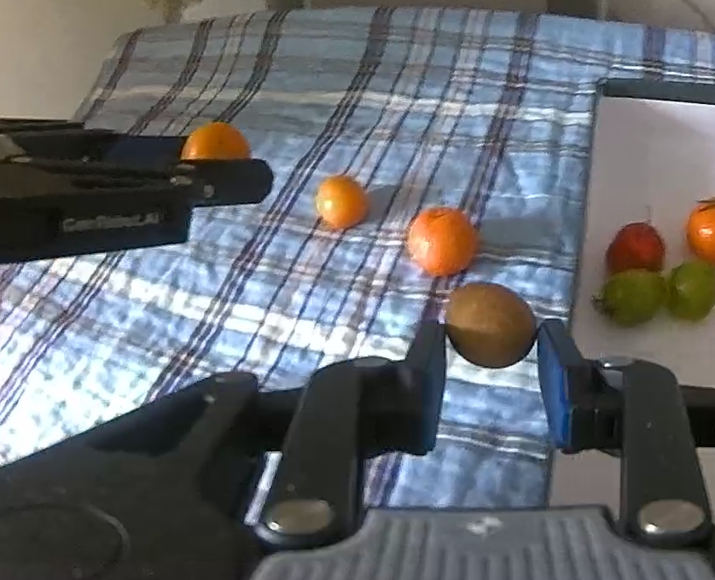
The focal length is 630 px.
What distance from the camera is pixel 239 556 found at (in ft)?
0.19

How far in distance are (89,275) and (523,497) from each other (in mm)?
312

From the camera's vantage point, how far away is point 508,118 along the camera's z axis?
43.1 cm

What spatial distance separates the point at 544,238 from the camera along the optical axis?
0.35 meters

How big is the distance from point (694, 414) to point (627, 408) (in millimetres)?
12

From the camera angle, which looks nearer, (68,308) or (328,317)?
(328,317)

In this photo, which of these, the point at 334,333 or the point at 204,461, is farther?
the point at 334,333

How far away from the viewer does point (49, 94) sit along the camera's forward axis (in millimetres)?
614

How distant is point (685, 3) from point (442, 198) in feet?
1.31

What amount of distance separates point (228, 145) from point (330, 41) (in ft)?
1.03

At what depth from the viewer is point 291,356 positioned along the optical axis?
0.33 m

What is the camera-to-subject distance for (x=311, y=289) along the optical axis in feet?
1.18

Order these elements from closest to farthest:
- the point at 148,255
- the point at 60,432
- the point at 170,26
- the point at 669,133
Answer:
the point at 60,432
the point at 669,133
the point at 148,255
the point at 170,26

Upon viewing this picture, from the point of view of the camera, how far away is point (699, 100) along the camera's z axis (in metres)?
0.36

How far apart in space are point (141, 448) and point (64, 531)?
22 millimetres

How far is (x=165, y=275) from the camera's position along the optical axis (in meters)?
0.39

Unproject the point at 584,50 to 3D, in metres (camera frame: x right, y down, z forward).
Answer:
(0.178, -0.189, 0.453)

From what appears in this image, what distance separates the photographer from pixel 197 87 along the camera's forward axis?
1.837 feet

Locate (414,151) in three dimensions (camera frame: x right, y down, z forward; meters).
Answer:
(0.038, -0.095, 0.427)

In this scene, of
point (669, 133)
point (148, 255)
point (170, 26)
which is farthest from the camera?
point (170, 26)

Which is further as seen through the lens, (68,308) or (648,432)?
(68,308)

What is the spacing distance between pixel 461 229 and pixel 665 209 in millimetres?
123

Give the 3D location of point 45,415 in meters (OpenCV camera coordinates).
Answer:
(-0.178, 0.076, 0.324)
